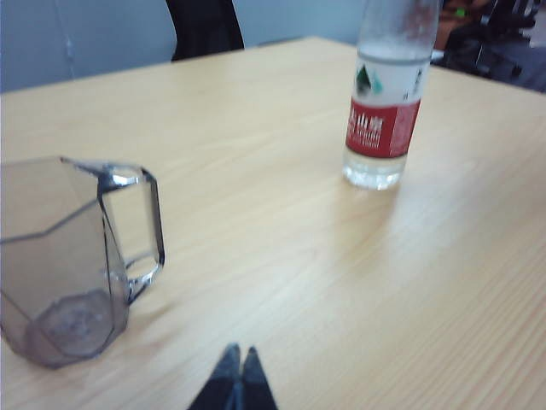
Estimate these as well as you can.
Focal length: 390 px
farther item, the mug @ (72, 257) vs the spot at pixel (277, 231): the spot at pixel (277, 231)
foreground pick, the spot at pixel (124, 68) vs the spot at pixel (497, 193): the spot at pixel (497, 193)
camera depth of the spot at pixel (351, 224): 34.4 cm
estimated 3D distance, the spot at pixel (124, 68) to the mug @ (72, 257): 183.0 cm
point-to-point distance the spot at pixel (290, 340)–the spot at pixel (497, 193): 27.2 cm
the spot at pixel (464, 56) to the spot at pixel (235, 341) straight line: 309.1 cm
how much farther the spot at pixel (464, 56) is than the spot at pixel (235, 341): 253.5 cm
